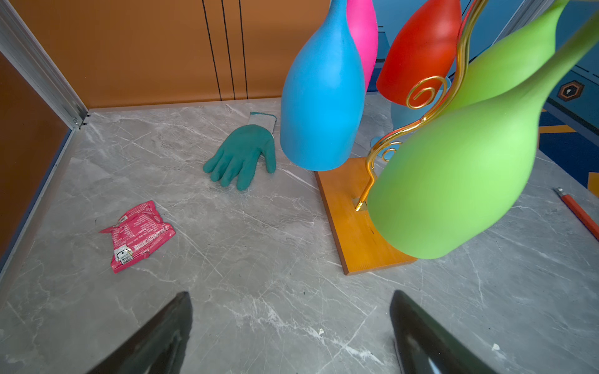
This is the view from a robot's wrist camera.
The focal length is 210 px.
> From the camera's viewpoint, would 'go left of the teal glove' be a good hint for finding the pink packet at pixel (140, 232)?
Yes
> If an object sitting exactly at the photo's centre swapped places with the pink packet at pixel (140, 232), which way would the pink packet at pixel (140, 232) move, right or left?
Right
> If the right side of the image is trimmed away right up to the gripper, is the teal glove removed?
No
